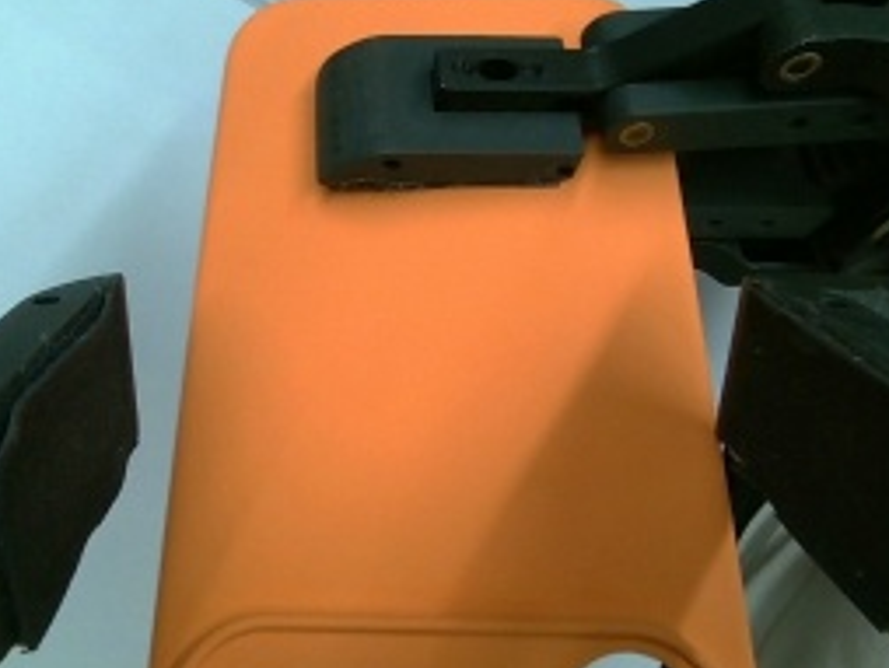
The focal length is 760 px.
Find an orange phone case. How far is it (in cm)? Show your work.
Position in the image: (449, 529)
Endpoints: (187, 365), (705, 365)
Apparent size = 705 − 187 = 518 px
Actual size ≈ 7.2 cm
Distance from the camera = focal length × actual size / apparent size = 760 × 7.2 / 518 = 10.6 cm
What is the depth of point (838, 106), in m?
0.109
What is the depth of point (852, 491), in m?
0.070
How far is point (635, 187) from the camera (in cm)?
11.7
